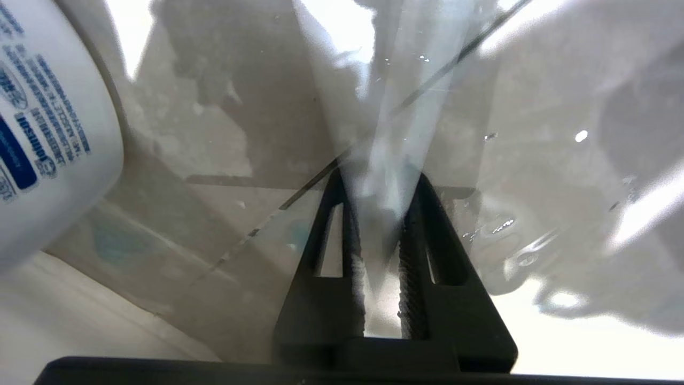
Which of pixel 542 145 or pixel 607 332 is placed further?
pixel 607 332

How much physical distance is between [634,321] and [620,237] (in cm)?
4.3

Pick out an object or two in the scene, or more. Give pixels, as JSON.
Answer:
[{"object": "white bottle", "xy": [43, 133]}]

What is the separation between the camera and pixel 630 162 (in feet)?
0.30

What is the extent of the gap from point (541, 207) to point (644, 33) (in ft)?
0.16

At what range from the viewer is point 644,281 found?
11.4cm

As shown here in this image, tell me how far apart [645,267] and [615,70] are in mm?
70

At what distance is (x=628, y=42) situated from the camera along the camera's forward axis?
7.8cm

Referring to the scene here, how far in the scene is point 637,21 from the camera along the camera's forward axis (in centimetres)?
7.5

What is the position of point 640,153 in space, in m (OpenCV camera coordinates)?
(0.080, -0.010, 0.091)

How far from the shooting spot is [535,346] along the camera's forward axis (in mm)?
137

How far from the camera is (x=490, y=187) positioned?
0.10 m

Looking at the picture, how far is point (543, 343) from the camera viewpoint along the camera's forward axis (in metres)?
0.14

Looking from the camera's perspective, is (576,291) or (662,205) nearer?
(662,205)

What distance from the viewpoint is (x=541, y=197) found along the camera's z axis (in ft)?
0.34

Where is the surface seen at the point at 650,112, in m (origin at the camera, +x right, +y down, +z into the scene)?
(0.077, -0.020, 0.085)

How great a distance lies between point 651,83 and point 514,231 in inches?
2.03
